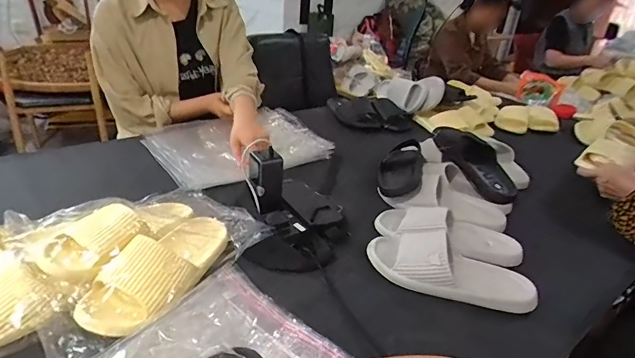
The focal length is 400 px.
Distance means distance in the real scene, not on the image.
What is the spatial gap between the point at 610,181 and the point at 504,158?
29.2 centimetres

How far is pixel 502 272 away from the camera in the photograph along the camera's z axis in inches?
26.70

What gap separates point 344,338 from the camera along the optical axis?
573 millimetres

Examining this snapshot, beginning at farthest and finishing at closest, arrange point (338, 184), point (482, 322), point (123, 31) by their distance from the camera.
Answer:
1. point (123, 31)
2. point (338, 184)
3. point (482, 322)

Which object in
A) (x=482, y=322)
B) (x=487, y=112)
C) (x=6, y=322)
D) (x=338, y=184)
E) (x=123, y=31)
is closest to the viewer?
(x=6, y=322)

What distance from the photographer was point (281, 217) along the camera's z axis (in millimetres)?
745

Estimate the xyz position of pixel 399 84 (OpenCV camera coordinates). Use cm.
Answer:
(29.5, -33.8, 145.3)

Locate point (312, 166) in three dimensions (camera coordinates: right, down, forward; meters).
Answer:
(-0.012, -0.033, 1.029)

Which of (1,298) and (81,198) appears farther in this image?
(81,198)

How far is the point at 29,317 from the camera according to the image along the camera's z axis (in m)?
0.49

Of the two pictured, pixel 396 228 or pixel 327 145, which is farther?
pixel 327 145

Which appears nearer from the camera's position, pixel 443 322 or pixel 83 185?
pixel 443 322

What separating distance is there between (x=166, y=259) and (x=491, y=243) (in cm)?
58.0

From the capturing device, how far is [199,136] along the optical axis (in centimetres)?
110.7

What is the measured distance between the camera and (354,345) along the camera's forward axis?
1.858 feet

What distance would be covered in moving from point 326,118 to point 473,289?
2.830ft

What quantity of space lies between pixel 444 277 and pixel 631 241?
1.704 feet

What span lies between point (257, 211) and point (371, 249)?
218mm

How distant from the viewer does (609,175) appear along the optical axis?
94.7 cm

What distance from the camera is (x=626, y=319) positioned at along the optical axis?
2.928ft

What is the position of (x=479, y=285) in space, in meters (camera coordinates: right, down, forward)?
(0.258, 0.170, 0.644)

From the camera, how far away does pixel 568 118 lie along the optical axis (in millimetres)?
1718

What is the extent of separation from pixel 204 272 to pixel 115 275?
125 millimetres
